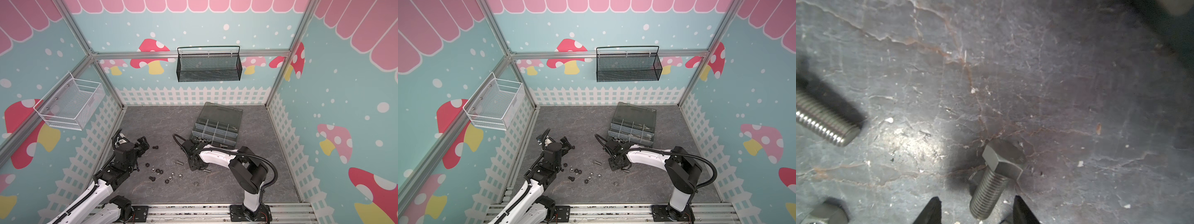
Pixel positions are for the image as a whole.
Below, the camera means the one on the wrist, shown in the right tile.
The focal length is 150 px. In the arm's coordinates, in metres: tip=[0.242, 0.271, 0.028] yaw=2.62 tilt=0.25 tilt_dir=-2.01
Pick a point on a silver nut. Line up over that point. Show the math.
Silver nut: pixel (823, 222)
Where the gripper would land: (975, 202)
Gap right in the picture ≈ -0.105 m
Gap up in the picture ≈ -0.016 m
Picture right, in the arm's axes = (cos(yaw), sin(yaw)) = (cos(2.62), sin(2.62)) = (-0.867, 0.498)
Picture up, in the arm's axes = (-sin(yaw), cos(yaw)) = (-0.498, -0.867)
Move = gap right * picture right + gap up * picture up = -0.105 * (-0.867, 0.498) + (-0.016) * (-0.498, -0.867) = (0.099, -0.038) m
Goal = tip + move = (0.242, 0.271) + (0.099, -0.038) = (0.341, 0.233) m
Distance to move = sqrt(0.099^2 + (-0.038)^2) = 0.106 m
Lined up already (within 0.02 m)? 0.106 >= 0.02, so no
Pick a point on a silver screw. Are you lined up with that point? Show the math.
Silver screw: pixel (995, 178)
Where the gripper would land: (975, 202)
Gap right in the picture ≈ 0.011 m
Gap up in the picture ≈ 0.020 m
Picture right, in the arm's axes = (cos(yaw), sin(yaw)) = (cos(2.62), sin(2.62)) = (-0.867, 0.498)
Picture up, in the arm's axes = (-sin(yaw), cos(yaw)) = (-0.498, -0.867)
Move = gap right * picture right + gap up * picture up = 0.011 * (-0.867, 0.498) + 0.020 * (-0.498, -0.867) = (-0.019, -0.012) m
Goal = tip + move = (0.242, 0.271) + (-0.019, -0.012) = (0.223, 0.259) m
Distance to move = sqrt((-0.019)^2 + (-0.012)^2) = 0.022 m
Lined up (within 0.02 m)? 0.022 >= 0.02, so no
